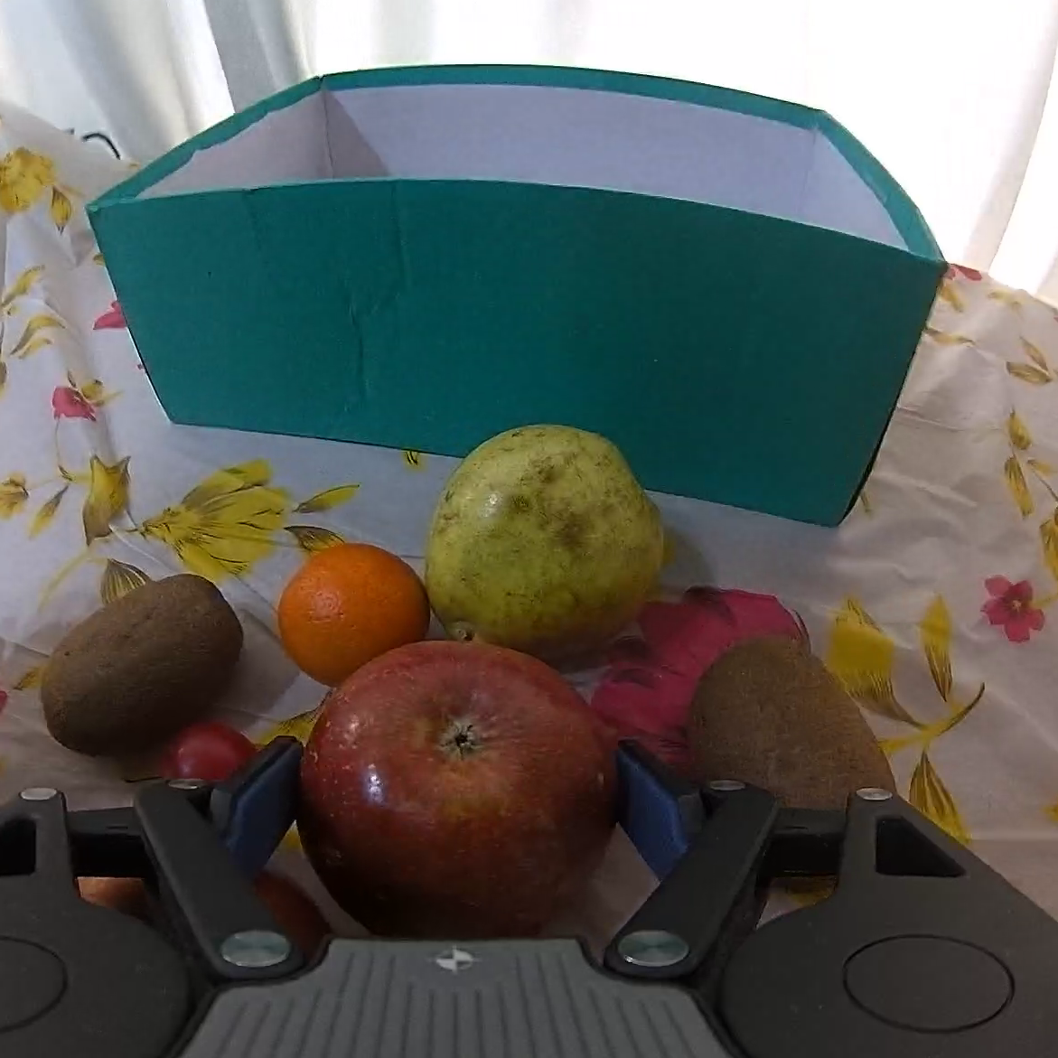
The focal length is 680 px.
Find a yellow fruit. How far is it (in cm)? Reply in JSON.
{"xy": [547, 539], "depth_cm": 15.8}
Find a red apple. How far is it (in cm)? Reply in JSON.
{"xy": [456, 775], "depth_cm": 10.5}
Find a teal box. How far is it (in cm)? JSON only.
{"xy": [436, 257], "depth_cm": 17.8}
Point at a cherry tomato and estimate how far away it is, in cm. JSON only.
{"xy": [206, 751], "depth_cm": 16.3}
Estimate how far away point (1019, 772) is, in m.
0.154
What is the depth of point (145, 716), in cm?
16.7
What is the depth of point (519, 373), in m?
0.206
